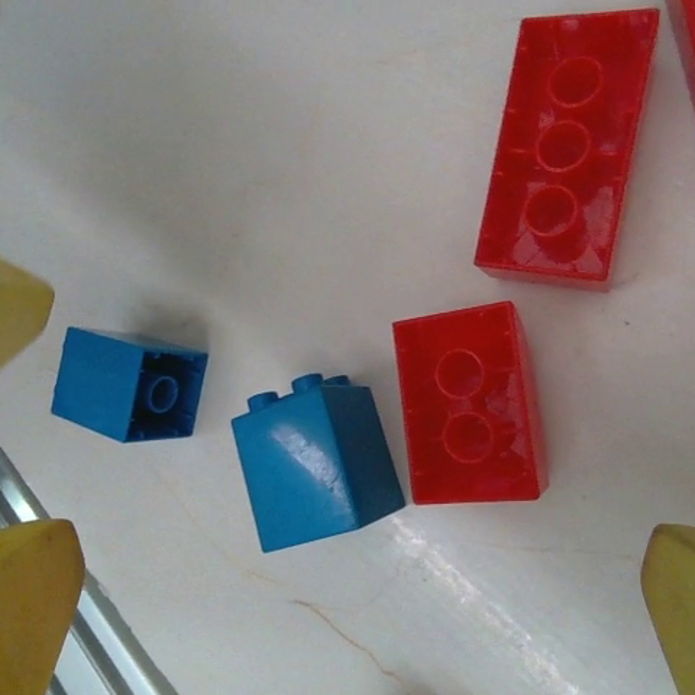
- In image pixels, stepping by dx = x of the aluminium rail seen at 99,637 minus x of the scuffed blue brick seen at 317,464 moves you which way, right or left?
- Left
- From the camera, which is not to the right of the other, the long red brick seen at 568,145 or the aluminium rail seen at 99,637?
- The aluminium rail
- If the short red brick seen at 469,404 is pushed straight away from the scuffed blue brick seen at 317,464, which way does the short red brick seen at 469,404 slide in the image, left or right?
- Right
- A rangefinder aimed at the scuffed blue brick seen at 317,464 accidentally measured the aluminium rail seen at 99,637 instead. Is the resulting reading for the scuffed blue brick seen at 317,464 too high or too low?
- Too high
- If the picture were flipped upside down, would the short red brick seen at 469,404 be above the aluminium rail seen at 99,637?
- No
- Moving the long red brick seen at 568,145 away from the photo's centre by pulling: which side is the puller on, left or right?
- Right
